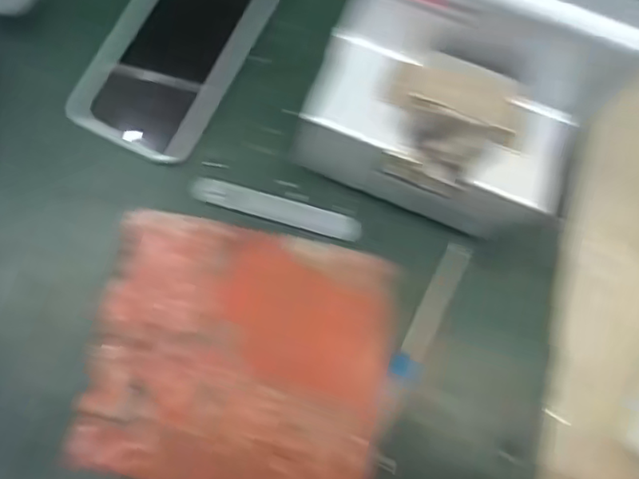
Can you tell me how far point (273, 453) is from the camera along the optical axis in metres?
0.318

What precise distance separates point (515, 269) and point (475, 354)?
0.056 meters

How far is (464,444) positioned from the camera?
36.9cm

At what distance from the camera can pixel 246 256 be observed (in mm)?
328

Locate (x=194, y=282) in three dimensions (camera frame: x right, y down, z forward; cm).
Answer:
(-6.6, 2.2, 32.1)

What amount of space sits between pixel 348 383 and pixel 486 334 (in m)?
0.099

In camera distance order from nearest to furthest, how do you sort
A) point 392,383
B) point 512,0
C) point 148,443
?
1. point 512,0
2. point 148,443
3. point 392,383

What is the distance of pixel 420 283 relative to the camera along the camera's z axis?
38.2 centimetres

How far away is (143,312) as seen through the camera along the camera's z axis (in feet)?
1.029

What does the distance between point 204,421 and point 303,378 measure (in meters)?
0.054

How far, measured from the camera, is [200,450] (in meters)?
0.314

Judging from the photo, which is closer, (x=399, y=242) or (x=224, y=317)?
(x=224, y=317)

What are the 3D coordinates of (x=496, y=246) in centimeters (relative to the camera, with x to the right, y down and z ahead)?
(10.2, 0.2, 39.5)

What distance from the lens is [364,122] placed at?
12.45 inches

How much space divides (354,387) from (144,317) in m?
0.111

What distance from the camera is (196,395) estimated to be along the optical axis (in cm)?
31.7

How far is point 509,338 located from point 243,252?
0.166 metres

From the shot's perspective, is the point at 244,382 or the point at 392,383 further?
the point at 392,383

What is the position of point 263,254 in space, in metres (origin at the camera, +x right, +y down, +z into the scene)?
(-0.031, 0.007, 0.331)

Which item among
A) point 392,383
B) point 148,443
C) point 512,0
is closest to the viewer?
point 512,0

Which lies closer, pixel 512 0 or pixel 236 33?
pixel 512 0

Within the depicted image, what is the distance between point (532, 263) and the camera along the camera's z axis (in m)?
0.399

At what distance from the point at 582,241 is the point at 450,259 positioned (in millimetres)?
81
